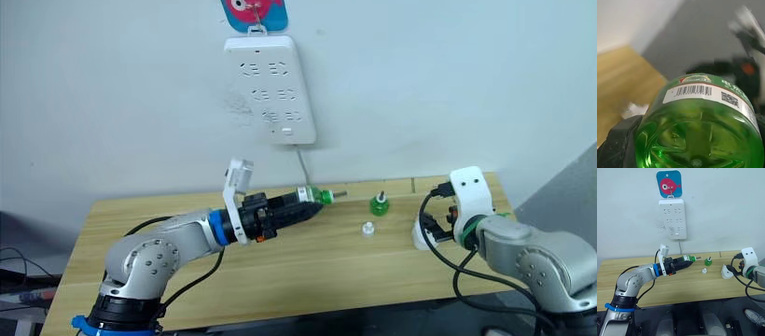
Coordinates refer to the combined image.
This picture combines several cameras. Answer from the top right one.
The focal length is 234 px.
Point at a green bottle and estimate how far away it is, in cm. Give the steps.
Position in the image: (699, 139)
Endpoints: (635, 145), (759, 133)
Apparent span = √((759 - 635)² + (145 - 133)²) = 125 px
Physical span ≈ 4.2 cm
Depth = focal length · physical span / apparent span = 234 · 4.2 / 125 = 7.9 cm
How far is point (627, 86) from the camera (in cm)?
46.6
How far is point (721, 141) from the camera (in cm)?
7.7
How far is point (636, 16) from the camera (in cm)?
48.4
